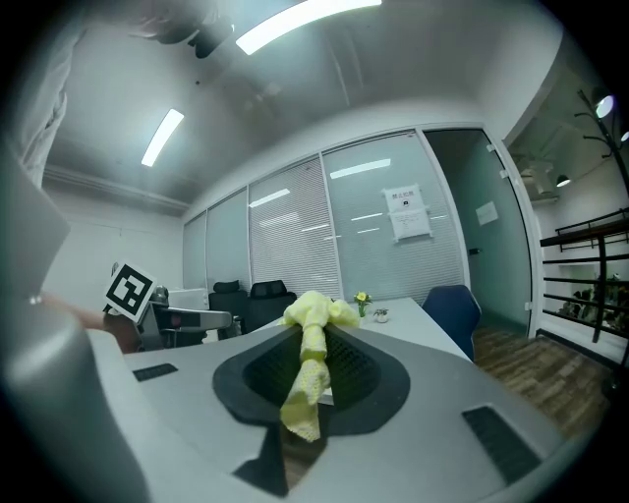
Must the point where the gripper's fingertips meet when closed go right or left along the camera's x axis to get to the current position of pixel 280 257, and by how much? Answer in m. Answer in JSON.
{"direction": "left", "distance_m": 0.359}

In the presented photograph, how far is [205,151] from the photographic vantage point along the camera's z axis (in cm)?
194.1

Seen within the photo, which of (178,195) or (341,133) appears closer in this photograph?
(341,133)

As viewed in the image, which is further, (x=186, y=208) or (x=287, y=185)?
(x=186, y=208)

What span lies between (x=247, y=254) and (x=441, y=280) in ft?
7.152

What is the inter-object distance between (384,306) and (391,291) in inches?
8.95

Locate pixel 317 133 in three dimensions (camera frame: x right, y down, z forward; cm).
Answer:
(7.1, -152.5, 163.8)

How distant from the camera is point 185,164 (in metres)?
1.983

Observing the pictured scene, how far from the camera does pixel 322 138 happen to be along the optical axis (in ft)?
5.255

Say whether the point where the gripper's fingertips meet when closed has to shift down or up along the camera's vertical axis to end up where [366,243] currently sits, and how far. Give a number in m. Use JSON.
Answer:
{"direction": "up", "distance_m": 0.116}

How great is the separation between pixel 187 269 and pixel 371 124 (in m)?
4.087

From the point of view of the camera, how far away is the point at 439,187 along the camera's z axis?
1.078m

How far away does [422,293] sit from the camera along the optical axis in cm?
107.9

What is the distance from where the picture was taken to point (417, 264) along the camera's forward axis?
1.126m

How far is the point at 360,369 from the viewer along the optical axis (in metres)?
0.062

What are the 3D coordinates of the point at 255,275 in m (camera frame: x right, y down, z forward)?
(-0.735, 0.328, 1.811)

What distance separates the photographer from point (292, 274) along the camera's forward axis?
5.219 ft

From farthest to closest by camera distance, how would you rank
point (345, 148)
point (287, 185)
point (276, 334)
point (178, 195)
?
point (178, 195) > point (287, 185) > point (345, 148) > point (276, 334)

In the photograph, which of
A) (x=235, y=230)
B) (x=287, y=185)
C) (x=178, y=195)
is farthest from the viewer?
(x=178, y=195)

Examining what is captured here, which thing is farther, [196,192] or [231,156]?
[196,192]

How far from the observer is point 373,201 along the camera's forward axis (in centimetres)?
132.0

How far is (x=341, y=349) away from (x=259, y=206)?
205.3 centimetres

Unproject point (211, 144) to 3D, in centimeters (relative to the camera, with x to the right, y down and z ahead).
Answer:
(-167.3, -175.0, 187.3)

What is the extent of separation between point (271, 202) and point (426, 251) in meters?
1.777

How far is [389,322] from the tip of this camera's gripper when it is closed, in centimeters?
83.0

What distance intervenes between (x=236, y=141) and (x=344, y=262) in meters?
2.532

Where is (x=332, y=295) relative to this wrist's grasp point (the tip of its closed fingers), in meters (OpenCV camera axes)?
(0.203, 0.387, 1.288)
